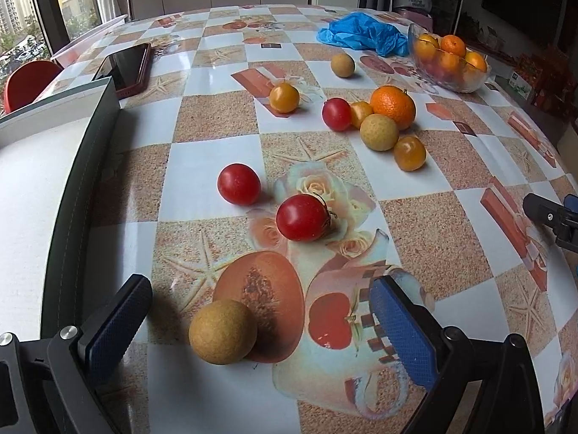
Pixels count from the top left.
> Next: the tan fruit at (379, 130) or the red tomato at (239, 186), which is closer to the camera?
The red tomato.
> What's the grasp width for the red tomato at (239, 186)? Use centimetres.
Approx. 2.3 cm.
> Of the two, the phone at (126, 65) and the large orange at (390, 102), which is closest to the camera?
The large orange.
